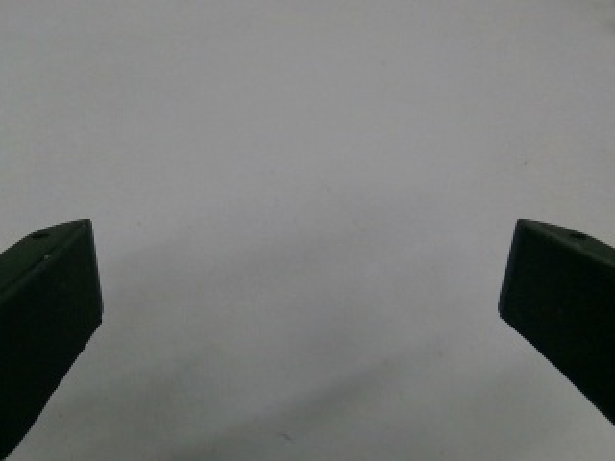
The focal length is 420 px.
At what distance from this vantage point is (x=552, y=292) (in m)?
0.084

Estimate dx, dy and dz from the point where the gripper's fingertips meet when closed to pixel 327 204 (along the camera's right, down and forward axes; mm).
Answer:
(6, -11, 40)

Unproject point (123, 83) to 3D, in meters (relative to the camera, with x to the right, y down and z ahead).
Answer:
(-0.078, -0.063, 0.171)

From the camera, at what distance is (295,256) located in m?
0.139

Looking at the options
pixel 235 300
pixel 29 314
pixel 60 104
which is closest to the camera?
pixel 29 314

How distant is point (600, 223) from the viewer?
0.167 m

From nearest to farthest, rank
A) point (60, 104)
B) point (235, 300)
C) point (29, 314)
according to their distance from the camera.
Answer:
point (29, 314)
point (235, 300)
point (60, 104)

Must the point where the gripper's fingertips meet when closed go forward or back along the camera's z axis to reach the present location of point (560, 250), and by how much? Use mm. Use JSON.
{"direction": "back", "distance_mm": 30}

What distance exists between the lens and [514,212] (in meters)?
0.164

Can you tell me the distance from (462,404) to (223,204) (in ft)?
0.317

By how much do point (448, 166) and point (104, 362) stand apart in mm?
142

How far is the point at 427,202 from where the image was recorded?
0.160 m

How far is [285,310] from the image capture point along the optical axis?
12.8 cm

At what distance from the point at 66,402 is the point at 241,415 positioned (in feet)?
0.151

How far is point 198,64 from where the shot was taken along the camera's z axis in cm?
18.3

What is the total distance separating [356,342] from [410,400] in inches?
0.83

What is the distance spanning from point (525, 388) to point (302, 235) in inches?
3.19

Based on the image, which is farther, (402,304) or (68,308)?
(402,304)

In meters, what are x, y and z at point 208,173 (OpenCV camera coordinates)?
(-0.037, -0.021, 0.152)

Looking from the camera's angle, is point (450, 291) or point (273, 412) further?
point (450, 291)

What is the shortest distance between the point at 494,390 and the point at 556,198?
0.086 meters

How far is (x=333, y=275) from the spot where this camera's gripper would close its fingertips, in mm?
29

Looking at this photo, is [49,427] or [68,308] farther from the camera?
[49,427]

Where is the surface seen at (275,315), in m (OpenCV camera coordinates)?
(-0.010, 0.026, 0.126)

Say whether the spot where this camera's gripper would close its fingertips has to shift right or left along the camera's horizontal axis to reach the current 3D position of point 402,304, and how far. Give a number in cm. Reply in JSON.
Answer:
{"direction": "right", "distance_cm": 2.9}

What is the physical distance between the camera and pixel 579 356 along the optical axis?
3.15 inches

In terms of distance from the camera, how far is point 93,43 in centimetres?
18.2
